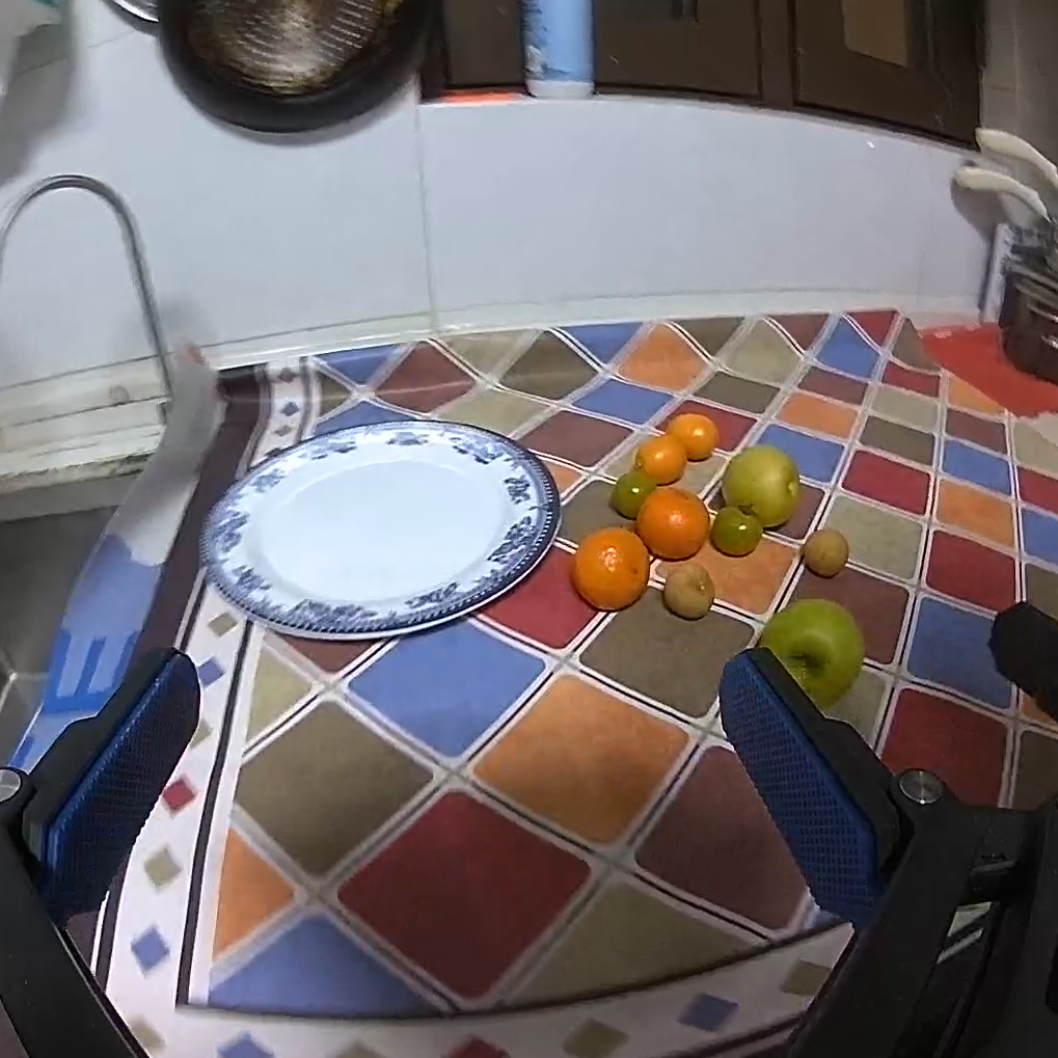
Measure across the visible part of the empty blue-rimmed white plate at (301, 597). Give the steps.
Real size ≈ 21.5 cm
Edges: (201, 562), (559, 498)
Size in the image = sqrt((559 - 201)^2 + (562 - 498)^2) = 364 px
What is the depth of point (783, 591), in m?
0.312
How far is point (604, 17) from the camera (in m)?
0.491
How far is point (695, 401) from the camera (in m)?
0.509
